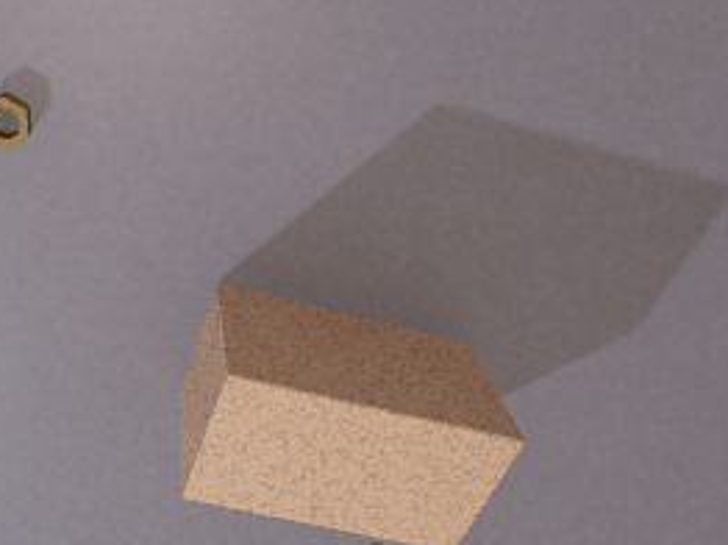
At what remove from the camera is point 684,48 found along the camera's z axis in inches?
12.89

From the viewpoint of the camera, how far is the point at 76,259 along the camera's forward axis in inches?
12.13

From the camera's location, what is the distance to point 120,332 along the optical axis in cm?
32.7

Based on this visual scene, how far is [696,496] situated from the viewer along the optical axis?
1.426ft

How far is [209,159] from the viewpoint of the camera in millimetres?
304

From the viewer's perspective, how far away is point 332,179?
12.53 inches

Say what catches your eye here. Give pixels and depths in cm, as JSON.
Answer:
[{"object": "nut", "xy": [1, 134], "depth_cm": 27.6}, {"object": "box", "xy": [340, 421], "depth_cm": 28.3}]

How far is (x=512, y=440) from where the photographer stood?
0.991 ft
